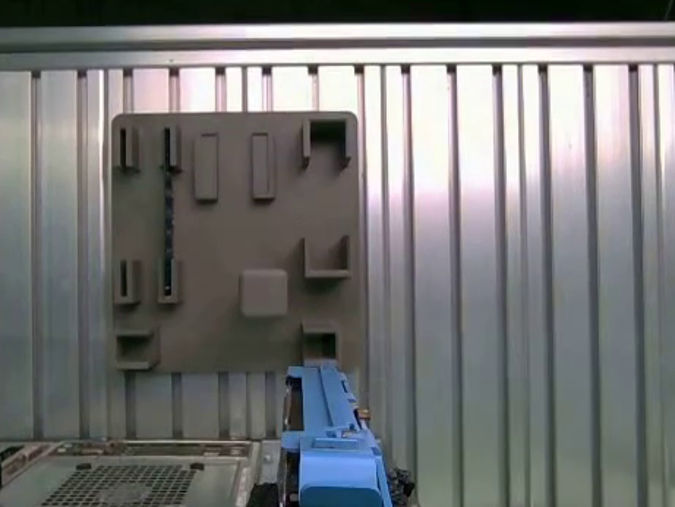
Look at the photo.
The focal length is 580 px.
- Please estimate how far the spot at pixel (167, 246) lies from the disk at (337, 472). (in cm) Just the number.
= 36.4
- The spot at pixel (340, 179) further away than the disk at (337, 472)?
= Yes
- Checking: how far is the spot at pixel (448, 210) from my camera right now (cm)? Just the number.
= 50.4
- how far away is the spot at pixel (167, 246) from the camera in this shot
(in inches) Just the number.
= 18.2
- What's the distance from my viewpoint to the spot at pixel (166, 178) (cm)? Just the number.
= 46.4
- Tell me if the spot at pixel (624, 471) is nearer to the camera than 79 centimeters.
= Yes
